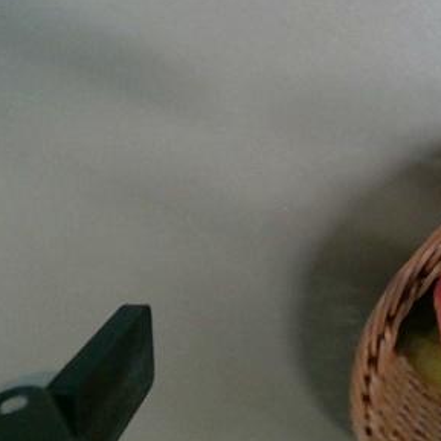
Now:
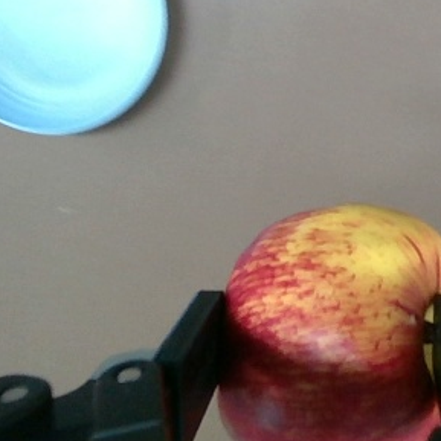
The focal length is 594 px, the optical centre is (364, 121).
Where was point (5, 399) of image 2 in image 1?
on the gripper
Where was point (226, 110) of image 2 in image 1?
out of view
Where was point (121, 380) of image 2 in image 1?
on the gripper
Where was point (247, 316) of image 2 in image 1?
moved
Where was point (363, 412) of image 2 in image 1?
moved
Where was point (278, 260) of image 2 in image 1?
moved
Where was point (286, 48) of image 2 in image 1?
out of view
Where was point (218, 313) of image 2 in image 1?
on the gripper
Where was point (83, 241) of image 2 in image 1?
out of view
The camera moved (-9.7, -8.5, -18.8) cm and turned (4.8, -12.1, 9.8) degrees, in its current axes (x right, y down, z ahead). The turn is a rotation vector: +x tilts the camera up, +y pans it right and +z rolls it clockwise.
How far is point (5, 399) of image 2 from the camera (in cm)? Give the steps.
Match in image 1: it moves with the camera, so can't triangulate
Estimated depth ≈ 10.3 cm
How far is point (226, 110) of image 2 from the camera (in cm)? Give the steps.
Match in image 1: out of view, so can't triangulate
Estimated depth ≈ 50.5 cm
